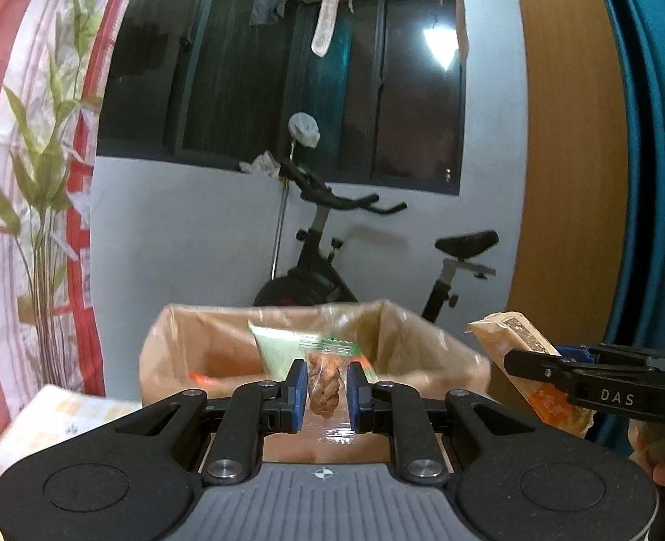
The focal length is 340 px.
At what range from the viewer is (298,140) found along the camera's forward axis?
1.784 m

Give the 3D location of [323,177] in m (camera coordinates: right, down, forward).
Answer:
(-0.047, -0.502, 1.798)

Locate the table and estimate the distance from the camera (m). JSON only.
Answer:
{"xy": [59, 416], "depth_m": 0.373}

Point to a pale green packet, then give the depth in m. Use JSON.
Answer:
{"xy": [278, 350], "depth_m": 0.323}

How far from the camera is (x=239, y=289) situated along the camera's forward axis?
5.202ft

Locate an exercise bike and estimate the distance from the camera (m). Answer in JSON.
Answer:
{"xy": [332, 252], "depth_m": 1.415}

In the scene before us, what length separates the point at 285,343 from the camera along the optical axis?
1.071ft

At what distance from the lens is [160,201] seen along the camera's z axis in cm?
112.5

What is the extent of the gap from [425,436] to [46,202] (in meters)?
0.708

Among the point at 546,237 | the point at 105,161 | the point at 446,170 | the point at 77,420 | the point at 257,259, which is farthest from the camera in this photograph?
the point at 257,259

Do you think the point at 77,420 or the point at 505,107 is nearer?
the point at 77,420

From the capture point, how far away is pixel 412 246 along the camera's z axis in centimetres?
148.8

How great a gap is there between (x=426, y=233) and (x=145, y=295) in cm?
117.7

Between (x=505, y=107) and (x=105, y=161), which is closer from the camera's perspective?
(x=105, y=161)

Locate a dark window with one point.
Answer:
(287,79)

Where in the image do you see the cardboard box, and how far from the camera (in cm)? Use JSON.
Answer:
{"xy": [187, 344], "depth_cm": 36.0}

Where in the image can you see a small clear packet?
(325, 385)

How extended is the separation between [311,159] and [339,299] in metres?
0.877

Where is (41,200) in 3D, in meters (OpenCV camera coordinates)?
(-0.536, -0.140, 0.446)

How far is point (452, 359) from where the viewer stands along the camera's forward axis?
1.063ft

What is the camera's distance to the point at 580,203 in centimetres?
67.4

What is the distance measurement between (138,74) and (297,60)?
3.420 ft

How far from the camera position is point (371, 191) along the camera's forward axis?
1.583 metres
